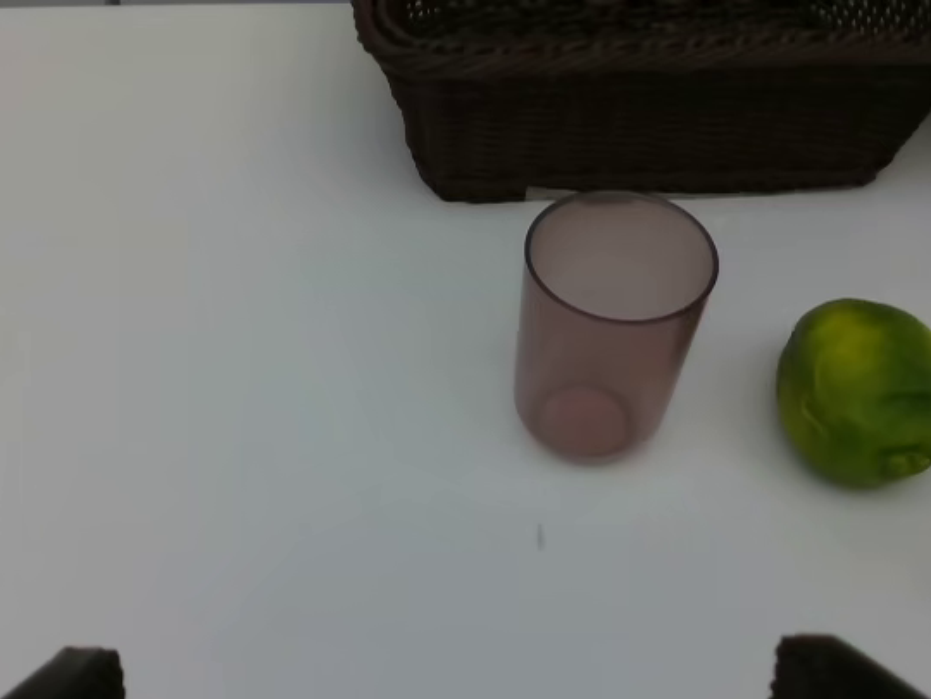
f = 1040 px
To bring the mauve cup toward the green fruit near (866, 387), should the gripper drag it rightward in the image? yes
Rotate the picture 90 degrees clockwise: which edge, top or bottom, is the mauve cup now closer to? bottom
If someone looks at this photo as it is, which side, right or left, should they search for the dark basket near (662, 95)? right
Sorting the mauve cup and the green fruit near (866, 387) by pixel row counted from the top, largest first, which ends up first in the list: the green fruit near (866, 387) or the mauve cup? the green fruit
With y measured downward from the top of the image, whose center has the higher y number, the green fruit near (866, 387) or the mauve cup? the green fruit
